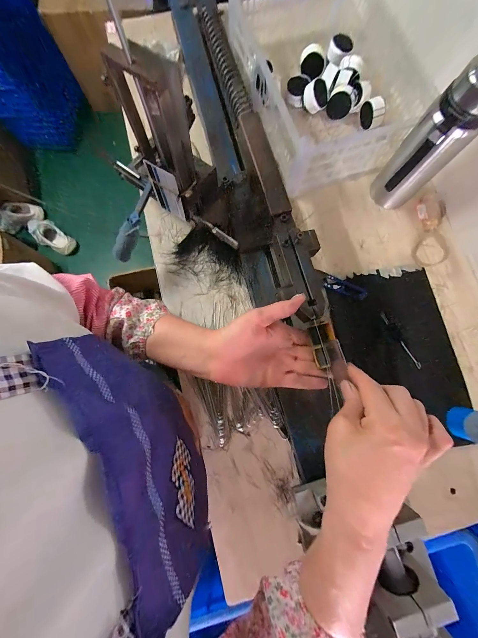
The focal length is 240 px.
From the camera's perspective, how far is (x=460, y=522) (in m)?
0.39

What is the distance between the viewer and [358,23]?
502 mm

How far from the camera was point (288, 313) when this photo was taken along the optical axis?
10.46 inches

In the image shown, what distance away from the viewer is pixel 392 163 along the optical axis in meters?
0.44

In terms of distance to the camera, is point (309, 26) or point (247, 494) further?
point (309, 26)

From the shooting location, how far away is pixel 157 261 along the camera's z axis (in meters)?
0.47

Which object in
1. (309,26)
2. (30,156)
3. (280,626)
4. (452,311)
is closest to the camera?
(280,626)

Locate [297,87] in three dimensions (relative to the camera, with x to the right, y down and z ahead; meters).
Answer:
(0.130, -0.510, 0.534)

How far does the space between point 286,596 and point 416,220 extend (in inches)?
23.99

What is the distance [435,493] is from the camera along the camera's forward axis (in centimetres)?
41.7

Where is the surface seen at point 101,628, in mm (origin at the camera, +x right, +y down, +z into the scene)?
(-80, 179, 140)

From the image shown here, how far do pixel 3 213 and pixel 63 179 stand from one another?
12.40 inches

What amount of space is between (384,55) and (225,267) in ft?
1.77

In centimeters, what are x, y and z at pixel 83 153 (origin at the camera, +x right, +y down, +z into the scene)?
(-64.5, -68.8, 100.8)

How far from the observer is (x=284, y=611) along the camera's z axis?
0.20 metres

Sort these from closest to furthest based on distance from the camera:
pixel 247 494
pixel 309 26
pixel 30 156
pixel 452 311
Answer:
pixel 247 494
pixel 452 311
pixel 309 26
pixel 30 156

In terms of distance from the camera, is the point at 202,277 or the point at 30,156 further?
the point at 30,156

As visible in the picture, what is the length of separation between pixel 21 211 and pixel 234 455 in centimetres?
150.3

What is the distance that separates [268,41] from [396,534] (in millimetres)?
882

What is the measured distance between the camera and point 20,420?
0.510 ft

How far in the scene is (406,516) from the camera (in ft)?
0.78

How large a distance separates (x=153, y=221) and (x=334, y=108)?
44.1 cm
